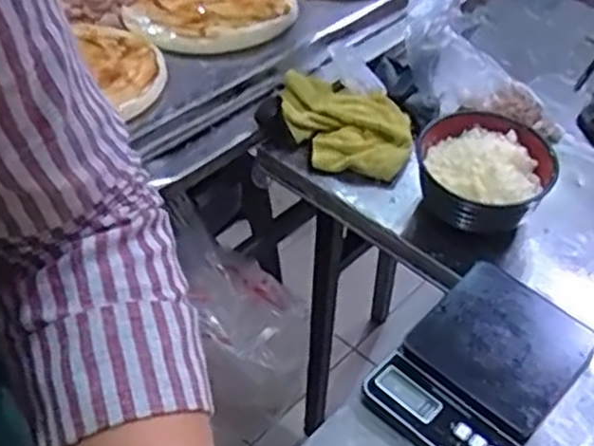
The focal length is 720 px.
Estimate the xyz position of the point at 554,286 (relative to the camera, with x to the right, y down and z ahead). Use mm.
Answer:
(277, 67, 746)

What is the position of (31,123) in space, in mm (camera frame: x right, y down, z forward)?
(-103, -38, 300)

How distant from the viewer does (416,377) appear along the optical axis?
577 millimetres

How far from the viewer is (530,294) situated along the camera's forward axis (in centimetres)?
62.7

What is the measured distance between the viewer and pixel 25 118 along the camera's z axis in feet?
0.97

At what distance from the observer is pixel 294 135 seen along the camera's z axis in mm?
825

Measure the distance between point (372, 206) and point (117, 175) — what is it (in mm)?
452

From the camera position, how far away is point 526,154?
0.74m

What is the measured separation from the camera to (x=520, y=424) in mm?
537

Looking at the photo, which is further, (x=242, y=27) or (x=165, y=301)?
(x=242, y=27)

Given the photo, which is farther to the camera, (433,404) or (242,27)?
(242,27)

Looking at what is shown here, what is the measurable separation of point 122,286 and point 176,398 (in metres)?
0.06

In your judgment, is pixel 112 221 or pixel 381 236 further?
pixel 381 236

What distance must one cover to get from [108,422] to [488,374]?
13.75 inches

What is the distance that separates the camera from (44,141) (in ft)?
1.01

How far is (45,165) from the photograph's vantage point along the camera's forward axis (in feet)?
1.02

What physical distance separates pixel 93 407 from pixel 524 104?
693 mm

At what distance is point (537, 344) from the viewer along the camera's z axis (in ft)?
1.93

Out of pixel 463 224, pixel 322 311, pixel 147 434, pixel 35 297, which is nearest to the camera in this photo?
pixel 147 434

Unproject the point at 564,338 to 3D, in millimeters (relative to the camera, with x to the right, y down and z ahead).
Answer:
(231, 99, 596)

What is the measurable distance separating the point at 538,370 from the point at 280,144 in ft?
1.26

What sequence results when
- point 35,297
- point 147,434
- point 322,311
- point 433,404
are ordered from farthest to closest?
point 322,311
point 433,404
point 35,297
point 147,434

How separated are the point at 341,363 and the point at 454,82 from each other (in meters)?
0.78
